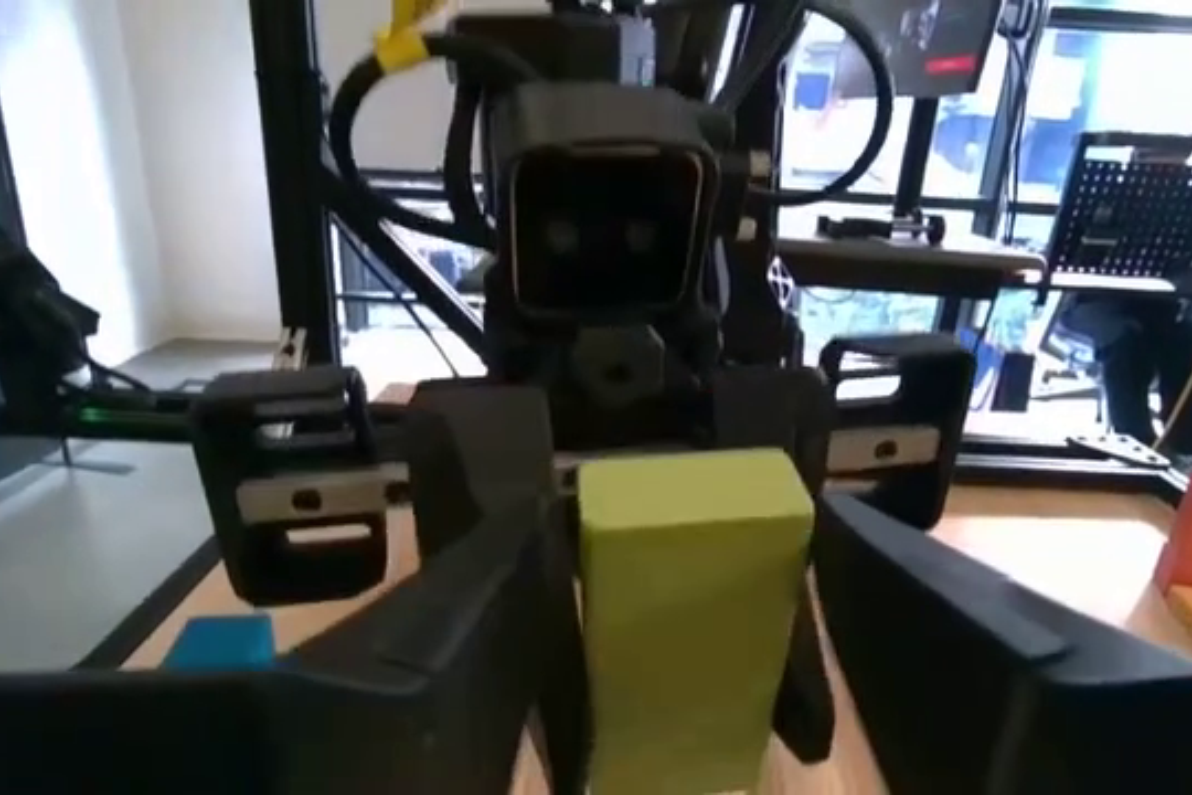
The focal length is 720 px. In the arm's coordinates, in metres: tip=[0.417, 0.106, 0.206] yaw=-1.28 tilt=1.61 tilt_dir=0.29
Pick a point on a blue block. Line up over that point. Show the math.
Blue block: pixel (226, 641)
Where the gripper would land: (691, 521)
Offset right in the image: about -0.149 m
Offset up in the image: about 0.122 m (measured parallel to the ground, though from here the point appears below the landing spot)
Image right, in the arm's axes = (cos(yaw), sin(yaw)) = (cos(-1.28), sin(-1.28)) = (0.287, -0.958)
Image up, in the arm's axes = (-sin(yaw), cos(yaw)) = (0.958, 0.287)
Move = offset right * image right + offset up * image up = -0.149 * (0.287, -0.958) + 0.122 * (0.958, 0.287) = (0.074, 0.178) m
Goal = tip + move = (0.417, 0.106) + (0.074, 0.178) = (0.491, 0.284) m
Distance to move = sqrt(0.074^2 + 0.178^2) = 0.193 m
Lined up already (within 0.02 m)? 0.193 >= 0.02, so no
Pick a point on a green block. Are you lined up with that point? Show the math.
Green block: pixel (698, 517)
Where the gripper would land: (691, 521)
Offset right in the image: about -0.001 m
Offset up in the image: about -0.015 m
Image right, in the arm's axes = (cos(yaw), sin(yaw)) = (cos(-1.28), sin(-1.28)) = (0.287, -0.958)
Image up, in the arm's axes = (-sin(yaw), cos(yaw)) = (0.958, 0.287)
Move = offset right * image right + offset up * image up = -0.001 * (0.287, -0.958) + (-0.015) * (0.958, 0.287) = (-0.015, -0.003) m
Goal = tip + move = (0.417, 0.106) + (-0.015, -0.003) = (0.402, 0.103) m
Distance to move = sqrt((-0.015)^2 + (-0.003)^2) = 0.015 m
Lined up (within 0.02 m)? 0.015 < 0.02, so yes
